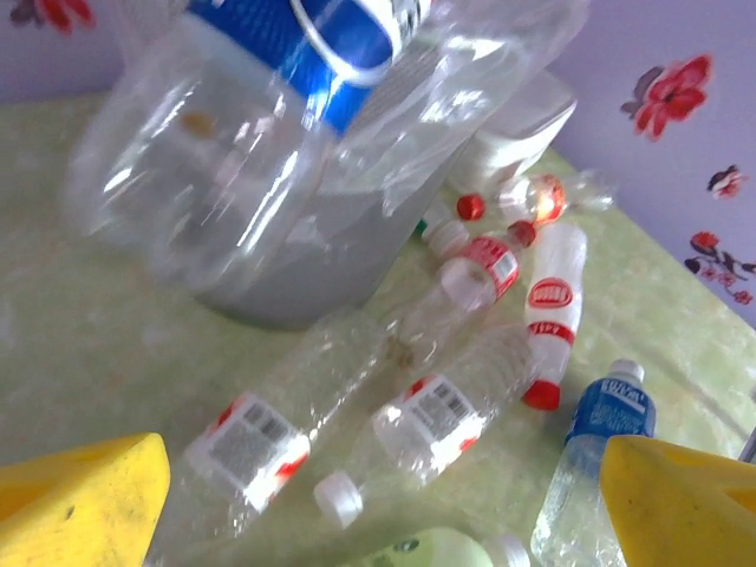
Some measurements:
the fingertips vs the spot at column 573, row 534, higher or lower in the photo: higher
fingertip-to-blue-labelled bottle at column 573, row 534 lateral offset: 15.3 cm to the right
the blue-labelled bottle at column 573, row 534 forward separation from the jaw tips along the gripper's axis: 15.9 cm
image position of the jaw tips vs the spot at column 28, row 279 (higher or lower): lower
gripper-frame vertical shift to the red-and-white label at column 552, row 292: 15.9 cm down
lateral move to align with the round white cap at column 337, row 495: 2.9 cm to the left
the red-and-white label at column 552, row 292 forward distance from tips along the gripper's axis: 33.0 cm
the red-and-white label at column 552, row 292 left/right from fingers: 16.5 cm to the right
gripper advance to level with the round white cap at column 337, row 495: 12.1 cm
